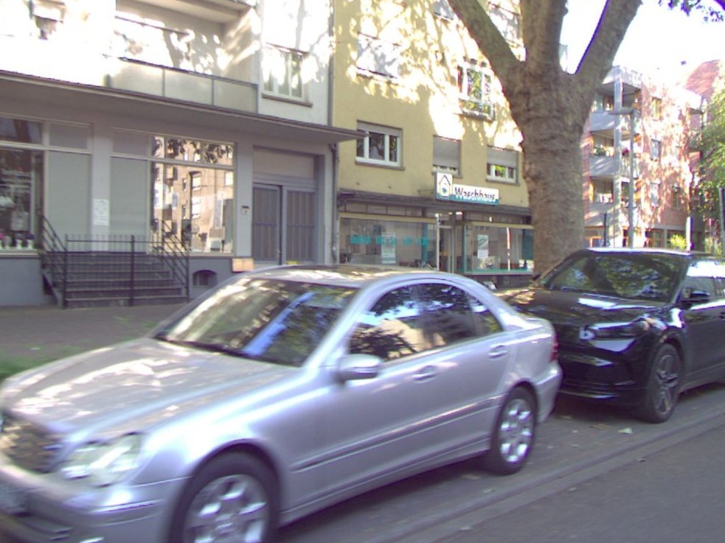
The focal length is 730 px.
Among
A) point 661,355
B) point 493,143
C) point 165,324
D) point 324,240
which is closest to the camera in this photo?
point 165,324

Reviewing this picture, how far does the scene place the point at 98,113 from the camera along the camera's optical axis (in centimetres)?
1648

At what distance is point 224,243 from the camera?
20.3 meters

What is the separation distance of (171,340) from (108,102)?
13.3 m

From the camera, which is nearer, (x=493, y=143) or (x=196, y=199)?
(x=196, y=199)

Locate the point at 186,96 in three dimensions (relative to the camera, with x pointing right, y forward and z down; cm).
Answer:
(-443, 1793, -426)

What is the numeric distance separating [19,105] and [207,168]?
665cm

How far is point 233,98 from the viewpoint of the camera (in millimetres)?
19038

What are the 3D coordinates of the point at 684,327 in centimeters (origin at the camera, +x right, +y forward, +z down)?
(303, 756, 51)

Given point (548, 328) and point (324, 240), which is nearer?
point (548, 328)

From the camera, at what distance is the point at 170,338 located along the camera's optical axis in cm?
441

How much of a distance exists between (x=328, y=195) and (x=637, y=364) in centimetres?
1585

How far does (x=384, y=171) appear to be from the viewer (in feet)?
80.5

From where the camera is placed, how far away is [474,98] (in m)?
28.5

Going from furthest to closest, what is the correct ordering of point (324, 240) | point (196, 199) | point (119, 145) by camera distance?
point (324, 240) > point (196, 199) > point (119, 145)

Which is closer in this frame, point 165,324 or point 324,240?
point 165,324

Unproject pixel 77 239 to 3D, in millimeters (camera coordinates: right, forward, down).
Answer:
(-6628, 16348, -713)

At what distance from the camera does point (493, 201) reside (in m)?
27.8

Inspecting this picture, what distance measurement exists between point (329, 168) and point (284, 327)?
1697cm

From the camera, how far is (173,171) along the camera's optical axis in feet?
63.4

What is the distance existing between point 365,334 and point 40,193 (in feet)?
42.4

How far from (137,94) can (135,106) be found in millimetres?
1023

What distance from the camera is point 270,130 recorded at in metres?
20.2
